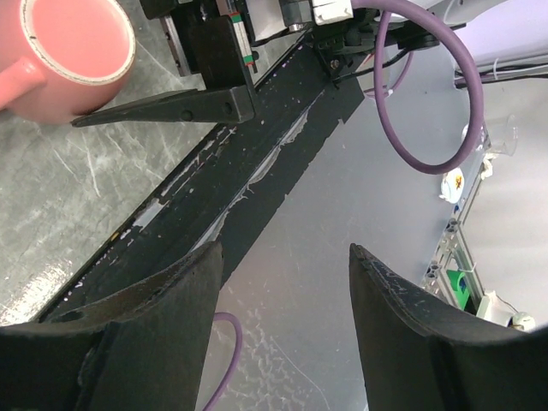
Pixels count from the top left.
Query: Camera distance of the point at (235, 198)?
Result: 40.6 centimeters
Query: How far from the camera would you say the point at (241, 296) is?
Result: 42.1 centimeters
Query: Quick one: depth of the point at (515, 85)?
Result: 80.7 centimeters
